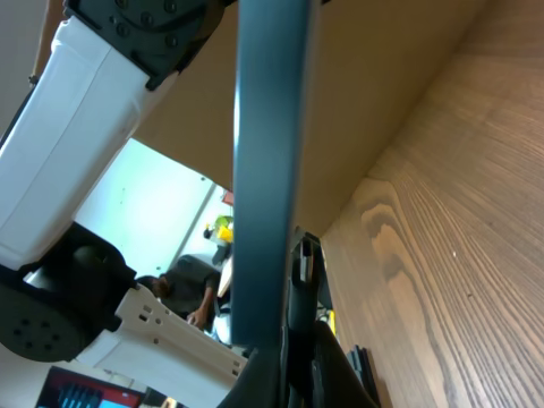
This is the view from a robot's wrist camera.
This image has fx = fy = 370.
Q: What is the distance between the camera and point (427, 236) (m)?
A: 0.534 m, roughly.
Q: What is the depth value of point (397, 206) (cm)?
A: Somewhere near 65.6 cm.
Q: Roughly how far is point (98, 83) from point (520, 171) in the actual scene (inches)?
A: The distance is about 17.7 in.
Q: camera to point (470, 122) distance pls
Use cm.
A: Point (470, 122) sits about 55.6 cm away.
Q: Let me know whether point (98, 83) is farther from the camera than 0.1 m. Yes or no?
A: Yes
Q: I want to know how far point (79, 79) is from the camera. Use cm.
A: The camera is 22.1 cm from point (79, 79).
